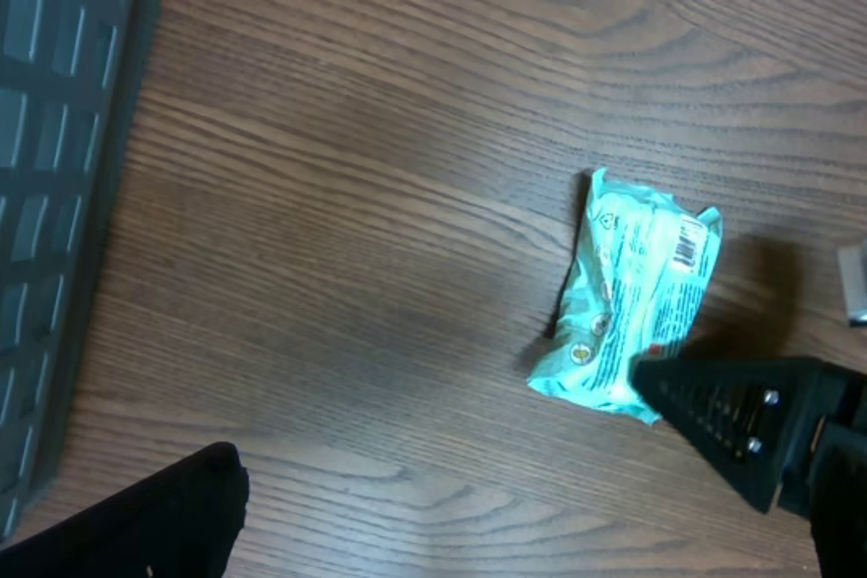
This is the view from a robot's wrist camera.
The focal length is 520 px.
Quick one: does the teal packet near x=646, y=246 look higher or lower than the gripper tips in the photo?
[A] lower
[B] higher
B
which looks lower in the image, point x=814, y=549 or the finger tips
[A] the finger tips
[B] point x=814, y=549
B
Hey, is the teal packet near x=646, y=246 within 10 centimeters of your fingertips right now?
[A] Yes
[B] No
B
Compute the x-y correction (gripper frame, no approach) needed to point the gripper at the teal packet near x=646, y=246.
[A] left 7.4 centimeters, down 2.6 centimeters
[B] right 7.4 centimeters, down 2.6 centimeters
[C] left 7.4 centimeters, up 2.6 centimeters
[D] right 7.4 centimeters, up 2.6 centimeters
B
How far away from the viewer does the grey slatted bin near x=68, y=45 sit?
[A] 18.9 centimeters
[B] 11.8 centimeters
A
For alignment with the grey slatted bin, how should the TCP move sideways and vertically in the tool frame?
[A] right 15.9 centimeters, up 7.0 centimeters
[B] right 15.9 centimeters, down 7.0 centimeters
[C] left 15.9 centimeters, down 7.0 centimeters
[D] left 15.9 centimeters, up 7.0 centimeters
D
